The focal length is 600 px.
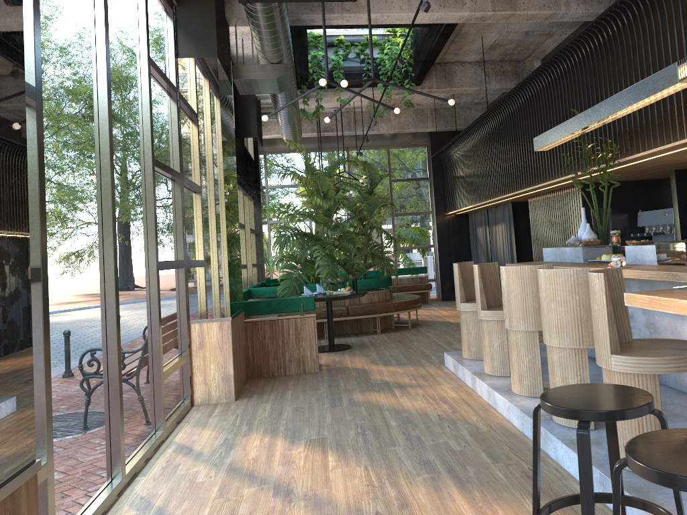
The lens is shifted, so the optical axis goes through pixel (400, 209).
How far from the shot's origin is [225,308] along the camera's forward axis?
559 centimetres

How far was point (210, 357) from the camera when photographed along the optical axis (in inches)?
218

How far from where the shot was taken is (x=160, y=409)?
4.48 metres

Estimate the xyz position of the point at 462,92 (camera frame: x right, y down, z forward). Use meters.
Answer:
(1.09, -2.07, 10.48)

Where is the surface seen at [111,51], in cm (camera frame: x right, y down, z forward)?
(-192, -105, 396)

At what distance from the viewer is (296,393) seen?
224 inches

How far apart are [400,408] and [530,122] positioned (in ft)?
16.4

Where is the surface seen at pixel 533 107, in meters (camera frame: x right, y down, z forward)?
(1.86, -1.44, 8.36)

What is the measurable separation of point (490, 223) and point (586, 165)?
18.1ft

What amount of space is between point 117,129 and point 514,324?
3.13 meters

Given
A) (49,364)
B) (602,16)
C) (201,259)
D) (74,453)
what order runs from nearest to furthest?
(49,364)
(74,453)
(201,259)
(602,16)

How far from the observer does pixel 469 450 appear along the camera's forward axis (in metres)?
3.79

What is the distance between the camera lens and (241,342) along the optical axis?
6260 mm

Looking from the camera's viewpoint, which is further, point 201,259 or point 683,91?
point 201,259

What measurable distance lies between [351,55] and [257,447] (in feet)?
24.4

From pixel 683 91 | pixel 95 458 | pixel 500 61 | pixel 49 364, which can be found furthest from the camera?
pixel 500 61

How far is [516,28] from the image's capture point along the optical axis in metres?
8.85

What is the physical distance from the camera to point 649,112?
18.1 ft

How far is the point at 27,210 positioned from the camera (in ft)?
5.74

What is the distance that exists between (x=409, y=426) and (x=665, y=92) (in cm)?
309

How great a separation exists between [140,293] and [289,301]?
2511mm

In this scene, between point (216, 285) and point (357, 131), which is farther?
point (357, 131)
